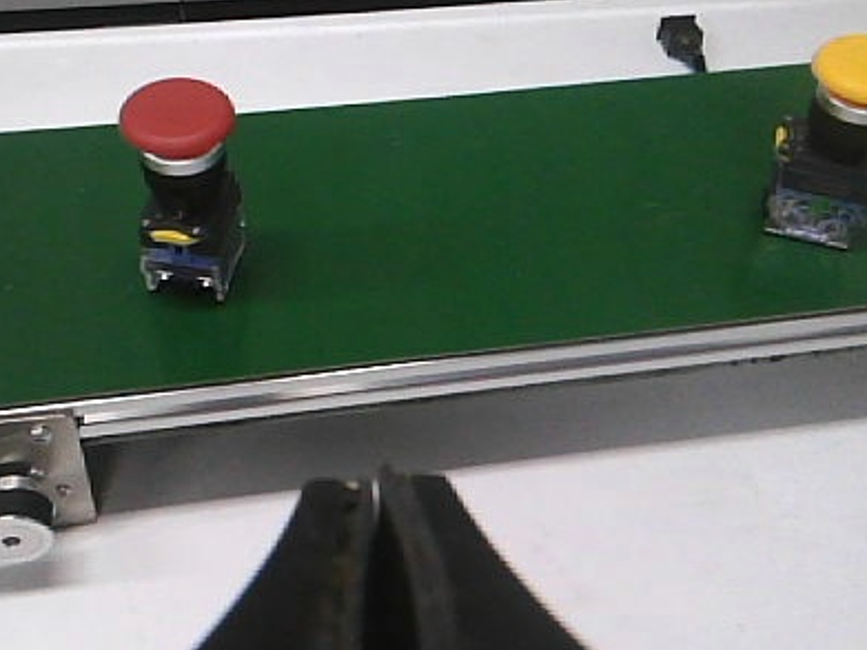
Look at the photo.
To put a marker next to the red button at pixel (174, 116) on the side farthest from the yellow button at pixel (863, 69), should it go on the right or left of the red button at pixel (174, 116) in the photo?
[1] left [2] right
[1]
If the photo were rotated 180 degrees, would the red button at pixel (174, 116) be to the left or right of the yellow button at pixel (863, 69)?
[1] left [2] right
[2]
